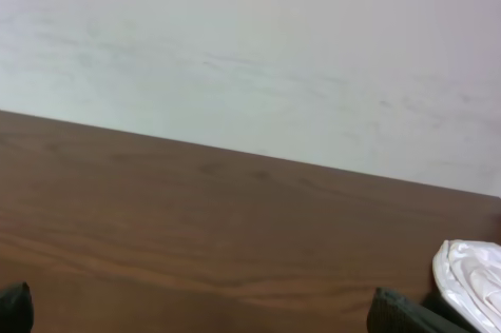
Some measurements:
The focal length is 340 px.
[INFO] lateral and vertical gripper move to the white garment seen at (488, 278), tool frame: Right by 304 mm; down by 165 mm
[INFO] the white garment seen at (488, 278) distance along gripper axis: 217 mm
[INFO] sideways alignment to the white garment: Right by 304 mm
